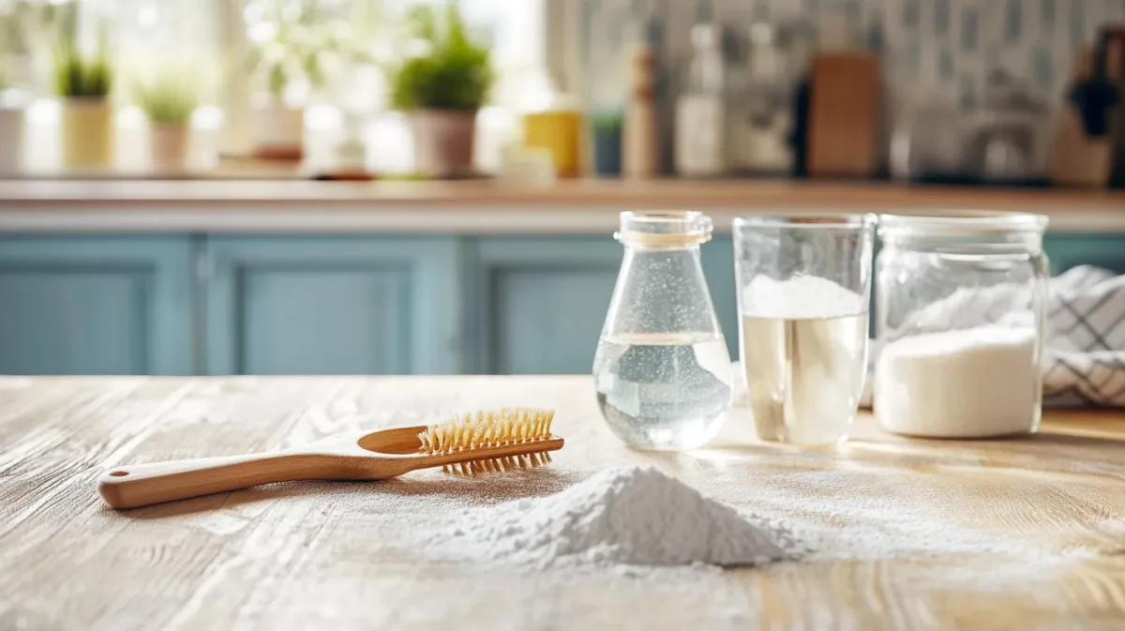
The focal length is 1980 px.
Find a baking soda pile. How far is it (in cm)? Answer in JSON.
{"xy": [617, 528], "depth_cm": 89.5}
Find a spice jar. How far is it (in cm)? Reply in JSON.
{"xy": [961, 325], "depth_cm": 113.5}
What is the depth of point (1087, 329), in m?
1.349
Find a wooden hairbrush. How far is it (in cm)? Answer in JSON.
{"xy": [348, 459], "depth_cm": 102.2}
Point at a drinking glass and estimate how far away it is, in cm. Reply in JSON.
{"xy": [803, 321], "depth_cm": 108.9}
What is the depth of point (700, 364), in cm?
106.6
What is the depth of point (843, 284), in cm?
109.4
